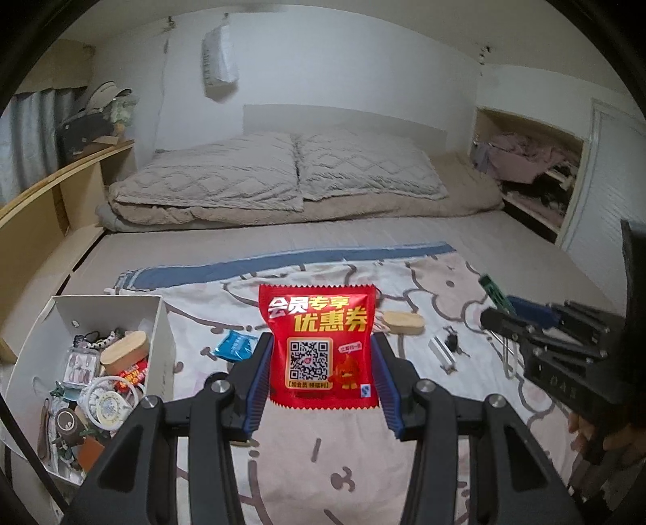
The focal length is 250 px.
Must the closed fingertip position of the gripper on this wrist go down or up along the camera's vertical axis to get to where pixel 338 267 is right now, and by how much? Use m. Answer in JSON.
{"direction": "up", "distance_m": 0.056}

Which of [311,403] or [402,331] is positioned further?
[402,331]

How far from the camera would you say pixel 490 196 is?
42.28 inches

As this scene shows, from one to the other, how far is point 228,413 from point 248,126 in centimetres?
118.8

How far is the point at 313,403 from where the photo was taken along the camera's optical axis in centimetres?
10.7

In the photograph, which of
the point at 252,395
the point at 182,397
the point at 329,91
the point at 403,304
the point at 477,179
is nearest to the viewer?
the point at 252,395

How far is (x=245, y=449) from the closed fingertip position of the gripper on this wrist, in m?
0.250

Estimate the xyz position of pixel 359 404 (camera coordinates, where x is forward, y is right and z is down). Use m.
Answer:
(0.106, 0.019, 0.060)

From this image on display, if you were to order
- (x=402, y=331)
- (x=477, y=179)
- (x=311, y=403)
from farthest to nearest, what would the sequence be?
(x=477, y=179)
(x=402, y=331)
(x=311, y=403)

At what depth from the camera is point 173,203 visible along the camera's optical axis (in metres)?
0.702

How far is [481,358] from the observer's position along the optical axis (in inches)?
15.46

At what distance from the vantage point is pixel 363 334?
119 mm

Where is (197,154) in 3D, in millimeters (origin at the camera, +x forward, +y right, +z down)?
(815, -490, -489)

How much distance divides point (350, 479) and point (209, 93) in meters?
1.326

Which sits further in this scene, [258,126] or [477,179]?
[477,179]

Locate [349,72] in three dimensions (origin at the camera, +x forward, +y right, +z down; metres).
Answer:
(0.891, 0.141, -0.987)

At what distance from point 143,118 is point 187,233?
71.2cm

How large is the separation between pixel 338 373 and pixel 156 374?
0.886ft

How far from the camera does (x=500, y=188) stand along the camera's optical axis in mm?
1140

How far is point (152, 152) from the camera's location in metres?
0.872

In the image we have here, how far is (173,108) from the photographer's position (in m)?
0.785

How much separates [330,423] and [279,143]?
0.972m

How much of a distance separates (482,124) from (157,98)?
72.78 inches

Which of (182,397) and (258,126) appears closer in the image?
(182,397)

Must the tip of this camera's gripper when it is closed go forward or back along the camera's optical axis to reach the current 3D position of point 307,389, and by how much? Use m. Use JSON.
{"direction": "back", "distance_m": 0.021}

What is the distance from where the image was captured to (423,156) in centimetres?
102.7

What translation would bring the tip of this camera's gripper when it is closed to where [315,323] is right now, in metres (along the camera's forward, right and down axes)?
(-0.008, -0.002, -0.012)
